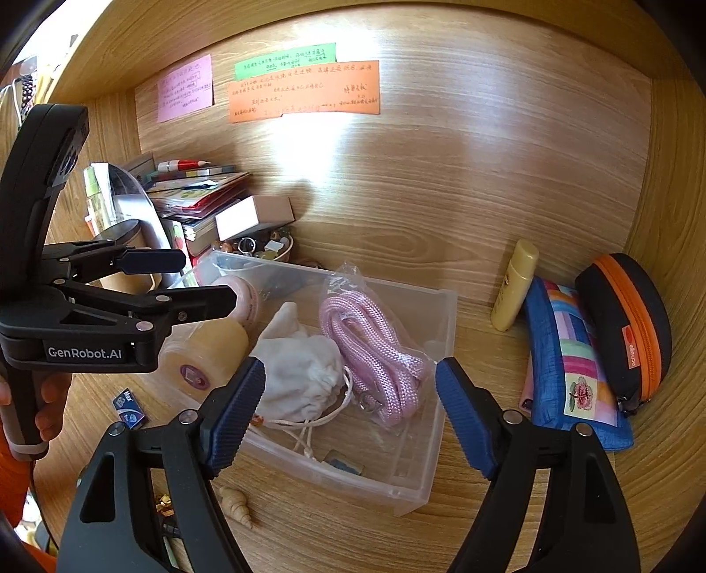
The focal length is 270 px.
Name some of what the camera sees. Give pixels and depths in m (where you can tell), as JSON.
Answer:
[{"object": "white drawstring pouch", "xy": [300, 375], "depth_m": 0.174}, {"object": "blue patchwork pouch", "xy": [573, 366], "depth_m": 0.155}, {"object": "shell", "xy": [236, 505], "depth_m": 0.137}, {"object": "clear plastic bin", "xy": [445, 318]}, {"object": "bagged pink rope", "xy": [370, 340]}, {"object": "yellow bottle", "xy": [513, 287], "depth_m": 0.242}]

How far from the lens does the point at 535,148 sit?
0.649 ft

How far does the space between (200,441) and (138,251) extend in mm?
156

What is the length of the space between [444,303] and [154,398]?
0.941 feet

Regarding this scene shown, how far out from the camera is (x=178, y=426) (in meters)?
0.063

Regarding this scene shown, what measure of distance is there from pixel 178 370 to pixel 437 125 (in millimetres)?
328

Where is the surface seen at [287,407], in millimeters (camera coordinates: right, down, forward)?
(-43, 80, 177)

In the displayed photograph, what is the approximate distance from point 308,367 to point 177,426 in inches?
4.69

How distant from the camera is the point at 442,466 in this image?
0.549ft

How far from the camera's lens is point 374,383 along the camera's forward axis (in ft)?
0.623

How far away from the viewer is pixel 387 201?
0.972 ft

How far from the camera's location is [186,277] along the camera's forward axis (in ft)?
0.801

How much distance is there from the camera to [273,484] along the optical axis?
0.158m

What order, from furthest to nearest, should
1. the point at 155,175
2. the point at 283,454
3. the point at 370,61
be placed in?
the point at 155,175 → the point at 370,61 → the point at 283,454

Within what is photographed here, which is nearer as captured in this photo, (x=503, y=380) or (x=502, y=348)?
(x=503, y=380)

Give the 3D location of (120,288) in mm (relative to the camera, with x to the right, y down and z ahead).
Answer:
(-301, -6, 267)

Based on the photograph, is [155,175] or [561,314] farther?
[155,175]

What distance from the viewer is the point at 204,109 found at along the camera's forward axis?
0.291 m
